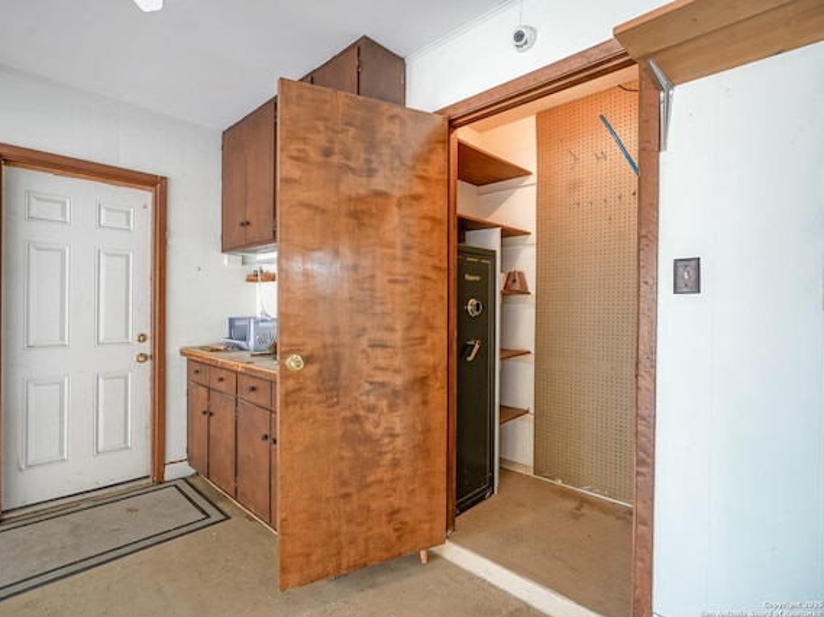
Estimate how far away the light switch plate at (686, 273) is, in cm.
132.9
